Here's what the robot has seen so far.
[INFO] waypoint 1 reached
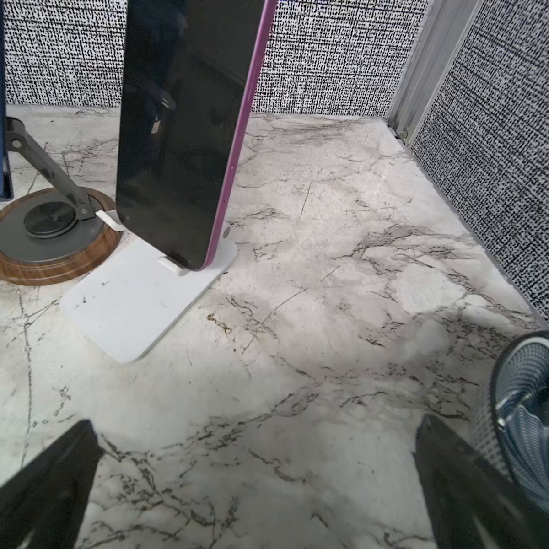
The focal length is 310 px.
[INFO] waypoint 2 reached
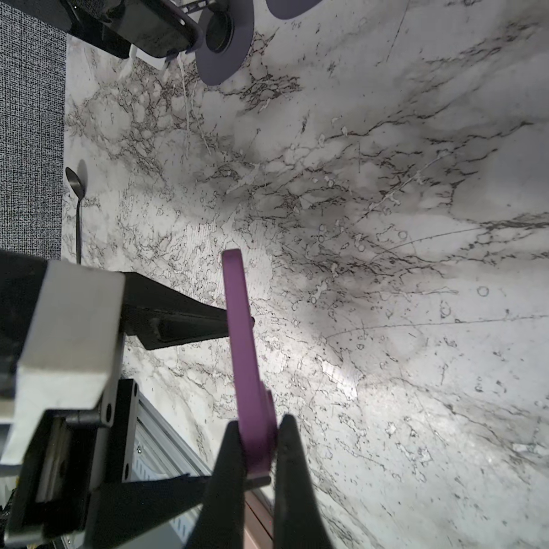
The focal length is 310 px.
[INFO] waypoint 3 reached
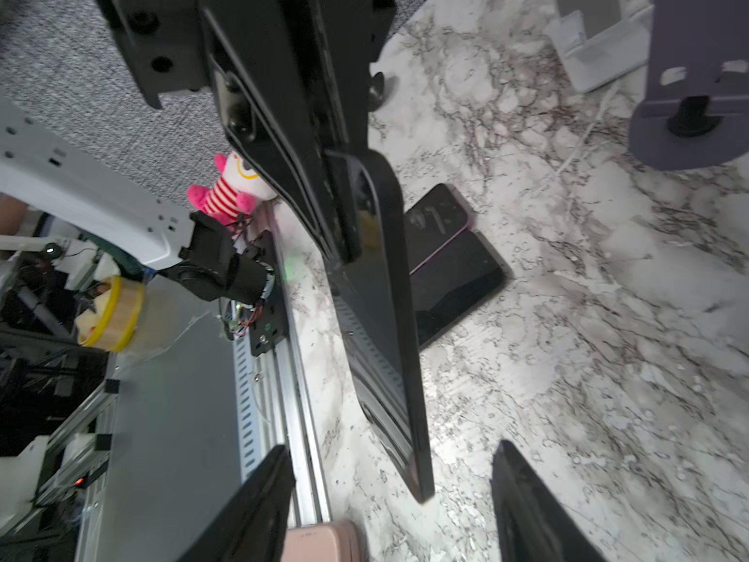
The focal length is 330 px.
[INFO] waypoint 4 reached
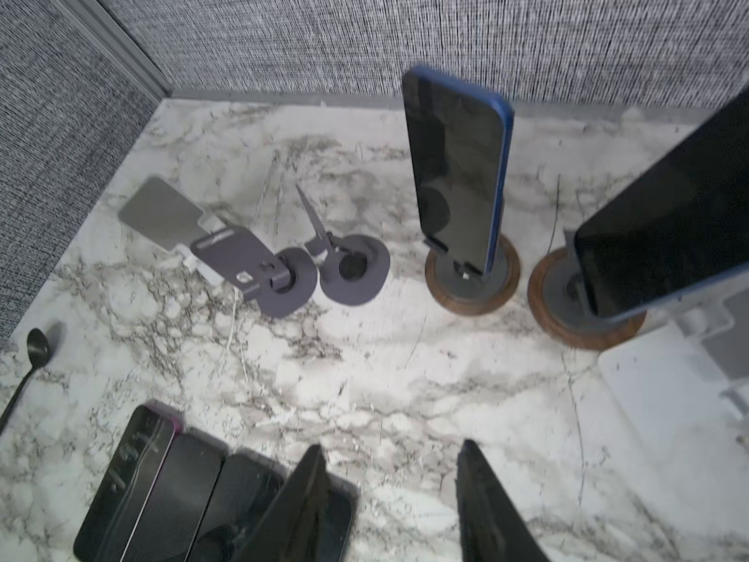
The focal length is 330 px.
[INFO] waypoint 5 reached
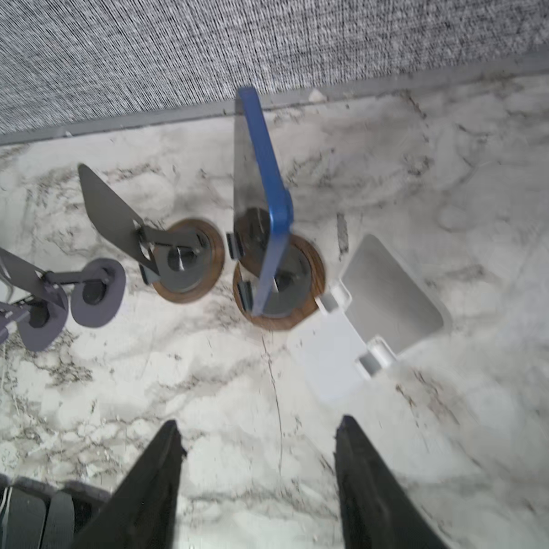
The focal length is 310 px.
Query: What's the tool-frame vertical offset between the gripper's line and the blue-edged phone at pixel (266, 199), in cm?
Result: up by 5.6 centimeters
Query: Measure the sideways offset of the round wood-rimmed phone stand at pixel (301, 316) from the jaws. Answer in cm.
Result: right by 5.1 centimeters
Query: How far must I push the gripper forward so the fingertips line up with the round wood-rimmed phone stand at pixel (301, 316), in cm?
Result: 17.1 centimeters
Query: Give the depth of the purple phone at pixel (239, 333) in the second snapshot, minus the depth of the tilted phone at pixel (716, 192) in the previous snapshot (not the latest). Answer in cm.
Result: -6.1 centimeters
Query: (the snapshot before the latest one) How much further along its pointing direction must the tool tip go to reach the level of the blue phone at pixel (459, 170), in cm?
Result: 14.4 centimeters
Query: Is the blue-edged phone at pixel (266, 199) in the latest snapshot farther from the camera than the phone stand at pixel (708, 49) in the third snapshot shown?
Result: no
